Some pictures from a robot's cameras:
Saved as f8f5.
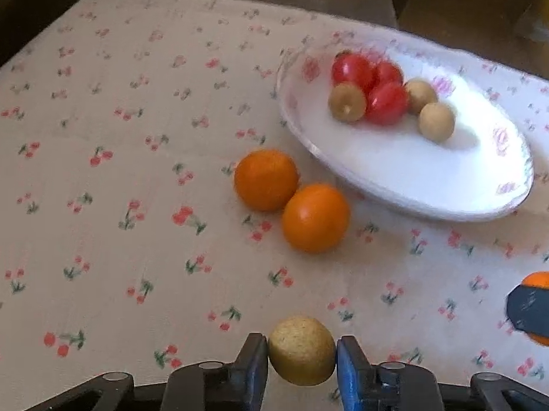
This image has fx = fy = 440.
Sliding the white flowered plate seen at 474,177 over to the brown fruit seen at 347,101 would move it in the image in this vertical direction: up.
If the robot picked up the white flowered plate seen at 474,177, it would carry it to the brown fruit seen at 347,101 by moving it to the left in the frame.
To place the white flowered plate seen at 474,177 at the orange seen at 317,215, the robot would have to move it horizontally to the left in the image.
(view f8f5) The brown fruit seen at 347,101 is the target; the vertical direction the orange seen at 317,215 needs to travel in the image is up.
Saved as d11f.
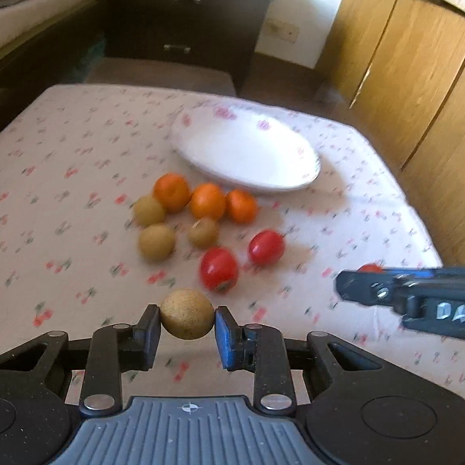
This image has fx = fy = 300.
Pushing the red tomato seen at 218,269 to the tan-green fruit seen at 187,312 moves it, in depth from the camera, closer
